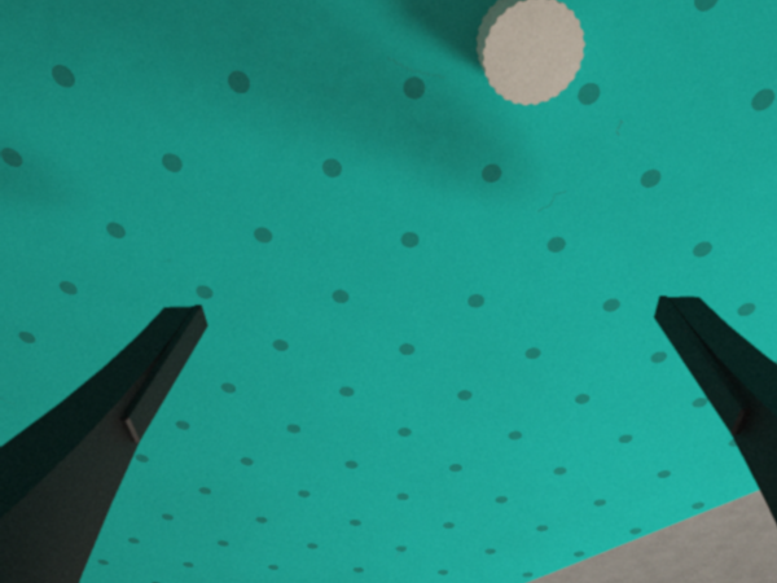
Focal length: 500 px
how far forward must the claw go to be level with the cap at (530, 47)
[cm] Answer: 1.2 cm.
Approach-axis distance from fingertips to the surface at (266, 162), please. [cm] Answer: 2.8 cm.
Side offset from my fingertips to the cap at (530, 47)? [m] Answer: Right: 0.019 m.
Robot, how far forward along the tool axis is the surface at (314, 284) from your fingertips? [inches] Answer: 1.2 in.
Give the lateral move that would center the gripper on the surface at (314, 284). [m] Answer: Left: 0.033 m.
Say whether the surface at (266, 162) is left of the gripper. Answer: Yes.
